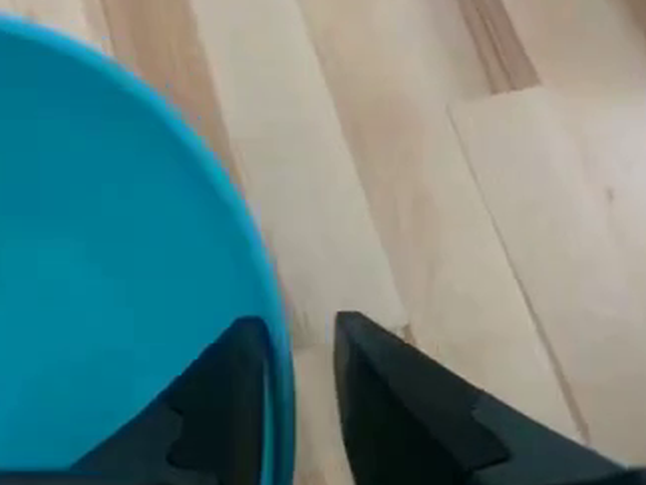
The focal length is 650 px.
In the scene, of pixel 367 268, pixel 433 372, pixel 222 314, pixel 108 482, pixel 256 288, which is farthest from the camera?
pixel 367 268

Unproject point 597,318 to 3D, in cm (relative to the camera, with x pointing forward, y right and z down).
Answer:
(24.3, 9.5, 2.7)

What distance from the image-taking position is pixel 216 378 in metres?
0.079

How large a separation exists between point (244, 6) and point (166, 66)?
0.141ft

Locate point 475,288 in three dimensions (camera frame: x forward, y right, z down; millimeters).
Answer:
(239, 53, 16)

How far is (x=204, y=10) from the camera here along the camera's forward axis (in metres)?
0.259

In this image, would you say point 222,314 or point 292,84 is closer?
point 222,314

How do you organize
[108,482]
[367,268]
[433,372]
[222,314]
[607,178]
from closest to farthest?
[108,482] < [433,372] < [222,314] < [367,268] < [607,178]

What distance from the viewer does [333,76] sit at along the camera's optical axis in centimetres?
25.8

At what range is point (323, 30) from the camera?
0.265m

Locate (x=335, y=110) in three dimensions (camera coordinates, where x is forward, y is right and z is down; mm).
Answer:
(253, 4, -51)

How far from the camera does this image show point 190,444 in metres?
0.062

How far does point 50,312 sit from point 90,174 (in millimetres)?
44

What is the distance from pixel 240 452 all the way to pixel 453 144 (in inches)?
8.12

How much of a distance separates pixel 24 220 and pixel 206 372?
0.091 m

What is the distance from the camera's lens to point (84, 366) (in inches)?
6.29

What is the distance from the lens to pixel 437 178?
25.1 centimetres

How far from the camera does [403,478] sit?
0.247 feet

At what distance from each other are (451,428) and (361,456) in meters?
0.025

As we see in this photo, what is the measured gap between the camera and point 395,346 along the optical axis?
0.093 metres

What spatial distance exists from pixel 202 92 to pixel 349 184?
67mm

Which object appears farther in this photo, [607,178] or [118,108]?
[607,178]

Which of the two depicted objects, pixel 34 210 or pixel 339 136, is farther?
pixel 339 136
